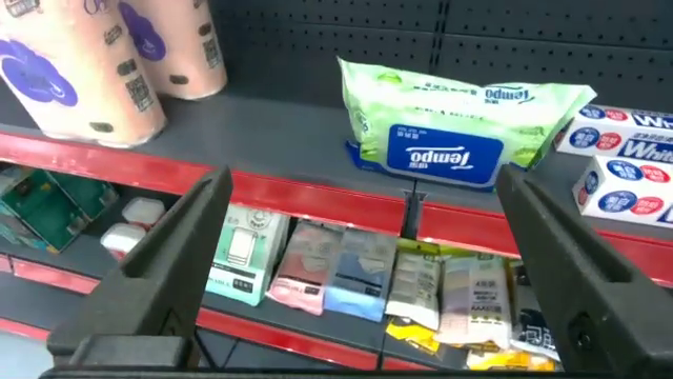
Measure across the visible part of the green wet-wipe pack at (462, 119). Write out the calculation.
Physical span ≈ 9.1 cm
Edge pixels: (456, 184), (466, 83)
Apparent span = √((466 - 456)² + (184 - 83)²) = 101 px
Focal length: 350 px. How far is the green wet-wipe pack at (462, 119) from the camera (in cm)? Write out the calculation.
Distance = focal length × physical span / apparent span = 350 × 9.1 / 101 = 31.5 cm
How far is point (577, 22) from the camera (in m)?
0.445
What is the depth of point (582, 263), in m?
0.080
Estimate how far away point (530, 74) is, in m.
0.494
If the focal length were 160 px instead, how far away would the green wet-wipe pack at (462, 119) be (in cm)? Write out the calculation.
Distance = focal length × physical span / apparent span = 160 × 9.1 / 101 = 14.4 cm
